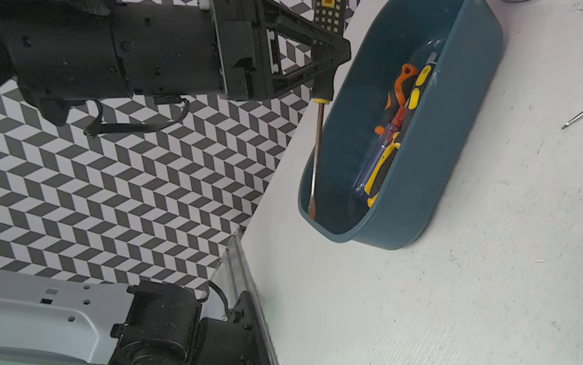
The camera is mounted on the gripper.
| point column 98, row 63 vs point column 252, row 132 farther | Point column 252, row 132. |
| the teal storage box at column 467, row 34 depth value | 24 cm. |
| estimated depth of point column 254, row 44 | 27 cm. |
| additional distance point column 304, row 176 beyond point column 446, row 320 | 14 cm. |
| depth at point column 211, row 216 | 70 cm. |
